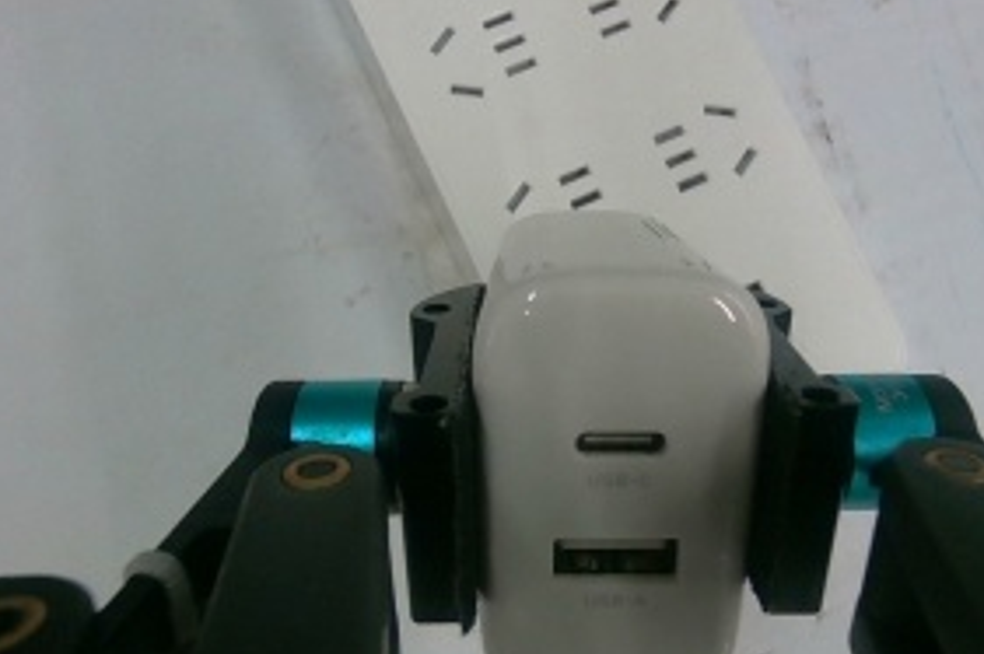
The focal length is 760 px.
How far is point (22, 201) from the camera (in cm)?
19.6
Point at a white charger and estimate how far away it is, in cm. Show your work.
Position in the image: (621, 337)
Edge pixels: (484, 456), (754, 456)
Size in the image = 754 − 484 = 270 px
True size ≈ 3.1 cm
Depth = focal length × true size / size in the image = 760 × 3.1 / 270 = 8.7 cm
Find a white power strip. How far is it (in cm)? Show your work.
Position in the image: (576, 85)
Edge pixels: (463, 246), (776, 90)
Size in the image = √((776 − 463)² + (246 − 90)²) = 350 px
True size ≈ 8.6 cm
Depth = focal length × true size / size in the image = 760 × 8.6 / 350 = 18.7 cm
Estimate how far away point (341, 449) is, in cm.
8.1
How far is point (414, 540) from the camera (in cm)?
8.6
